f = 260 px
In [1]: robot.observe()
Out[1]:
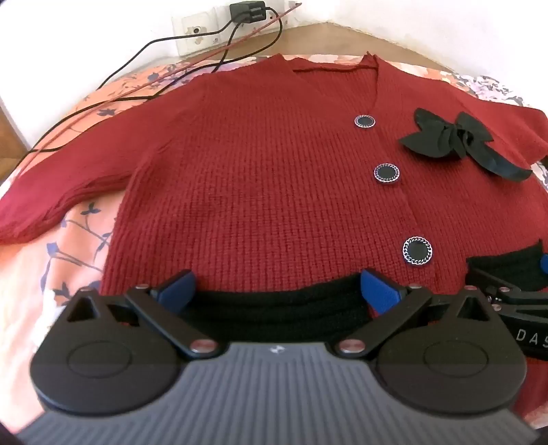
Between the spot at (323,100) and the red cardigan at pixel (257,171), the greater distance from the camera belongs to the spot at (323,100).
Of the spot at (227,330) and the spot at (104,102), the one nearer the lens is the spot at (227,330).
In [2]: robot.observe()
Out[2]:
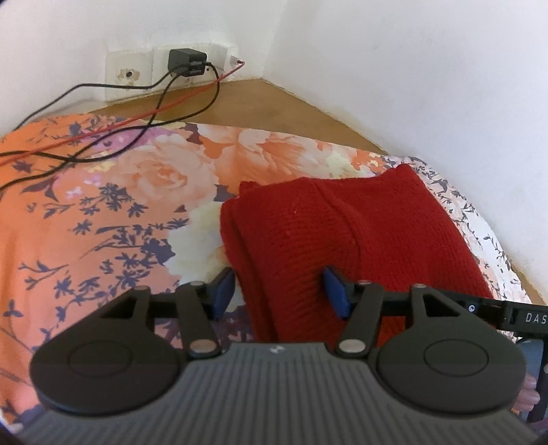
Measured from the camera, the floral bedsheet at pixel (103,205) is 211 millimeters away.
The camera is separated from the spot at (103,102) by 327 millimeters.
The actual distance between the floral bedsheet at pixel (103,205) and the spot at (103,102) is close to 244 millimeters.
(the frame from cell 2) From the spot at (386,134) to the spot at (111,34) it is 575 millimeters.
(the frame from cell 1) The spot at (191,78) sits 319 millimeters from the camera.
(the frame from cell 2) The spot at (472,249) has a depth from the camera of 365 millimeters.
